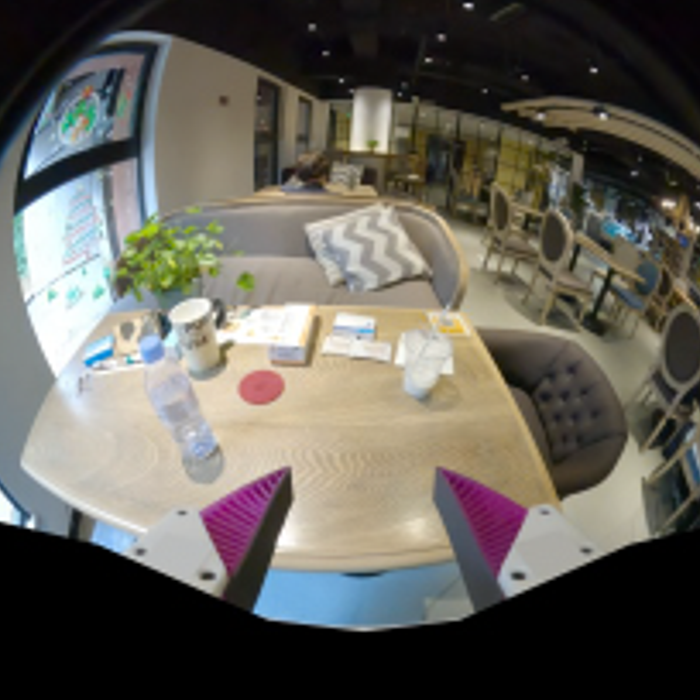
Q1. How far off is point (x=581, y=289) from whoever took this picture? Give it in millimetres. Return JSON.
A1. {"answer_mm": 1930}

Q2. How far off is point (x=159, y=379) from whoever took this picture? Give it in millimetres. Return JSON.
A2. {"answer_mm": 314}

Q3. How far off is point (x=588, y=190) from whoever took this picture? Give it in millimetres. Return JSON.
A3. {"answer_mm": 3918}

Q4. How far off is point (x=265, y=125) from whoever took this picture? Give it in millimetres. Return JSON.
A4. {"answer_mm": 3103}

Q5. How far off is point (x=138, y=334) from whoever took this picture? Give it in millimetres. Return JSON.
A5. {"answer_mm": 636}

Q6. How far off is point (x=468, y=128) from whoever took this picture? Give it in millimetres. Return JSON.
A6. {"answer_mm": 4316}

